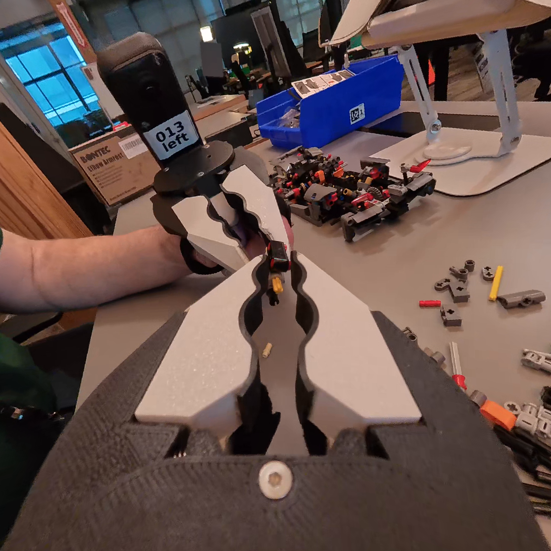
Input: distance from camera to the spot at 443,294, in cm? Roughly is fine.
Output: 24
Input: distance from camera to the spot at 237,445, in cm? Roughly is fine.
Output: 19
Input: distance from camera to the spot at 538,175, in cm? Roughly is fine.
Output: 32
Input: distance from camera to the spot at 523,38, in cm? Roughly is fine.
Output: 156
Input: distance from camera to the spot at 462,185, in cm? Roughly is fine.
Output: 34
